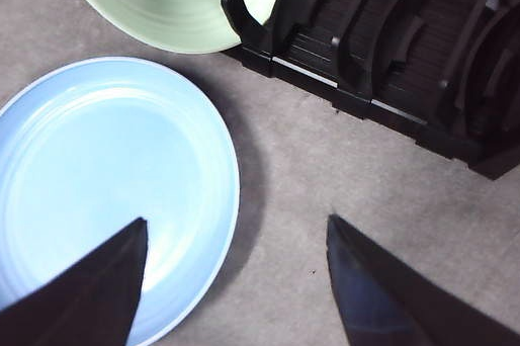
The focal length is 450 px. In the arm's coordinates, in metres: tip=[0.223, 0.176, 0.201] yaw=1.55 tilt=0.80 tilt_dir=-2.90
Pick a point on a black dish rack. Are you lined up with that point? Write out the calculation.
Black dish rack: pixel (421, 50)
Spot straight below the gripper: (307, 277)
Gap right in the image ≈ 0.085 m
Gap up in the image ≈ 0.146 m
Image right, in the arm's axes = (cos(yaw), sin(yaw)) = (cos(1.55), sin(1.55)) = (0.021, 1.000)
Image up, in the arm's axes = (-sin(yaw), cos(yaw)) = (-1.000, 0.021)
Move = gap right × image right + gap up × image up = 0.085 × (0.021, 1.000) + 0.146 × (-1.000, 0.021) = (-0.144, 0.088) m
Target = tip + move = (0.223, 0.176) + (-0.144, 0.088) = (0.079, 0.264) m
Distance to move = √((-0.144)² + 0.088²) = 0.169 m
Lined up (within 0.02 m)? 0.169 ≥ 0.02, so no
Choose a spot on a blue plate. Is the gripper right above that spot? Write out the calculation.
Blue plate: pixel (112, 141)
Spot straight below the gripper: (307, 277)
Gap right in the image ≈ -0.133 m
Gap up in the image ≈ 0.094 m
Image right, in the arm's axes = (cos(yaw), sin(yaw)) = (cos(1.55), sin(1.55)) = (0.021, 1.000)
Image up, in the arm's axes = (-sin(yaw), cos(yaw)) = (-1.000, 0.021)
Move = gap right × image right + gap up × image up = -0.133 × (0.021, 1.000) + 0.094 × (-1.000, 0.021) = (-0.097, -0.131) m
Target = tip + move = (0.223, 0.176) + (-0.097, -0.131) = (0.126, 0.045) m
Distance to move = √((-0.097)² + (-0.131)²) = 0.163 m
Lined up (within 0.02 m)? 0.163 ≥ 0.02, so no
